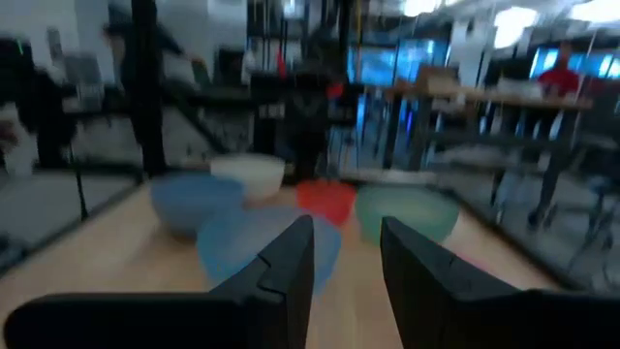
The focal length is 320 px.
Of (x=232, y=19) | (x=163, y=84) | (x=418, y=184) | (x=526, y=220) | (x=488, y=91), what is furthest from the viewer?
(x=232, y=19)

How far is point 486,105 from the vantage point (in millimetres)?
2547

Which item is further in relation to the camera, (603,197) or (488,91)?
(603,197)

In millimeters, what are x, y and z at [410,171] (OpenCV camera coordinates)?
(764, -39, 2487)

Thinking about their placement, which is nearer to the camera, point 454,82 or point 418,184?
point 418,184

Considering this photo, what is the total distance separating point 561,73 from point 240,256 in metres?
3.265

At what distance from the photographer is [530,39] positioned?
3.476 m

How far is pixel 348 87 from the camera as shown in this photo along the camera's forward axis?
1.965 feet

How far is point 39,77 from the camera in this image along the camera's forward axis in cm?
68.9

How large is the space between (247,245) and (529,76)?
341.9cm

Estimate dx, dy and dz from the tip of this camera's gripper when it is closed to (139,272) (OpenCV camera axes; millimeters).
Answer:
(-228, 103, 283)

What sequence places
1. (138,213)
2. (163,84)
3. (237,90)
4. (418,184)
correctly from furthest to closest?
(237,90) > (418,184) > (163,84) > (138,213)

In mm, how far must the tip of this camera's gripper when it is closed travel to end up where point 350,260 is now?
370

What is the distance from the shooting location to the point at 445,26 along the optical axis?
12.889ft

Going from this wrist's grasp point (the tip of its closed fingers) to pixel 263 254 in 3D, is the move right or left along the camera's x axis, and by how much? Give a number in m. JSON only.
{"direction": "left", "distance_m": 0.022}

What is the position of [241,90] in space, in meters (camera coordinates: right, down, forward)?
(-0.254, -0.303, 1.116)

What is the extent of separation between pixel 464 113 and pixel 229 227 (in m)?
2.589

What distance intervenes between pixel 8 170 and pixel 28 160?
40 mm

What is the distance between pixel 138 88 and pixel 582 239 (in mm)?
3219

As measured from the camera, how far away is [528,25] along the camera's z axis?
3.503 m

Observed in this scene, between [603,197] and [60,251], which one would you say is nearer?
[60,251]

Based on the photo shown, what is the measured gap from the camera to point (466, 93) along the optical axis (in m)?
2.235

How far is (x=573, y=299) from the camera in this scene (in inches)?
1.42

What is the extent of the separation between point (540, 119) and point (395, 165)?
4.026 feet

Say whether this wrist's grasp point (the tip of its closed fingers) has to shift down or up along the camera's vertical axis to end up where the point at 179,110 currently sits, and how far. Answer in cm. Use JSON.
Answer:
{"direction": "up", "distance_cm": 17.0}

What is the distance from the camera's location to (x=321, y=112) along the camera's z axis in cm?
57.1

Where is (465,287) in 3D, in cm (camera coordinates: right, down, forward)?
(2.9, 2.1, 6.0)
